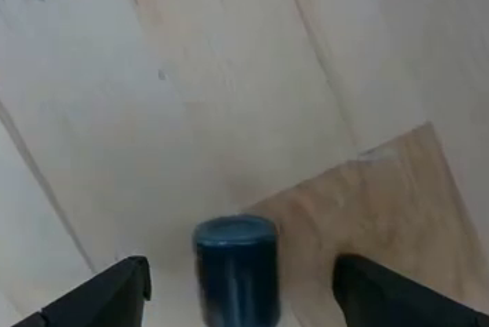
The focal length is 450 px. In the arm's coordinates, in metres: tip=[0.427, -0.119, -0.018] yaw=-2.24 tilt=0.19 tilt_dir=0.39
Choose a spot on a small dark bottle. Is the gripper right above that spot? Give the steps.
Small dark bottle: pixel (236, 291)
Where the gripper would land: (246, 278)
Error right in the picture ≈ -0.001 m
Error up in the picture ≈ 0.006 m, after correcting for the viewing angle (in raw pixels, the point is below the landing spot)
Picture right, in the arm's axes = (cos(yaw), sin(yaw)) = (cos(-2.24), sin(-2.24)) = (-0.620, -0.784)
Picture up, in the arm's axes = (-sin(yaw), cos(yaw)) = (0.784, -0.620)
Move = error right × picture right + error up × picture up = -0.001 × (-0.620, -0.784) + 0.006 × (0.784, -0.620) = (0.005, -0.003) m
New position = tip + move = (0.427, -0.119) + (0.005, -0.003) = (0.432, -0.122) m
Distance to move = √(0.005² + (-0.003)²) = 0.006 m
Lined up (within 0.02 m)? 0.006 < 0.02, so yes
